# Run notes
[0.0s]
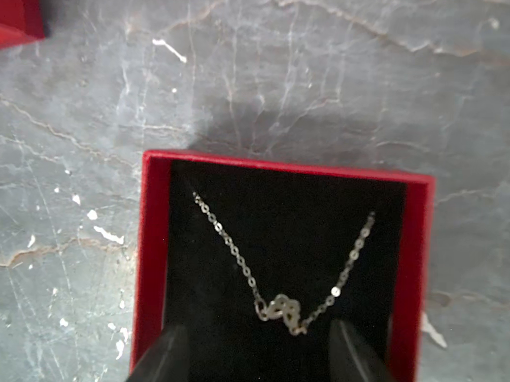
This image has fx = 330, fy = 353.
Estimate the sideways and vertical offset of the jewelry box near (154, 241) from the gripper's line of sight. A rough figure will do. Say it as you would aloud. Left: thirty-seven millimetres, up: ten millimetres.
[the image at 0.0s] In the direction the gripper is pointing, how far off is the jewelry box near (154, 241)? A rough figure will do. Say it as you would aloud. Twenty-seven millimetres.
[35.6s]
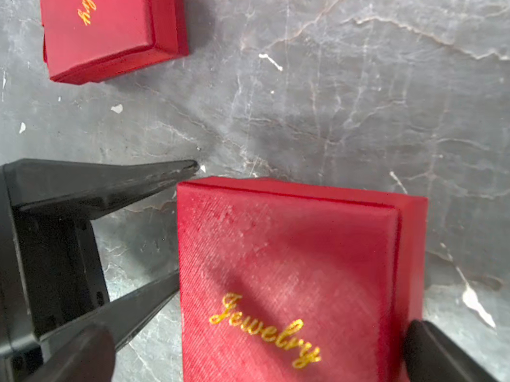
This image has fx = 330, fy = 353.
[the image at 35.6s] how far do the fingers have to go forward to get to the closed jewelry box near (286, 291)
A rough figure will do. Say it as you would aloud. Eleven millimetres.
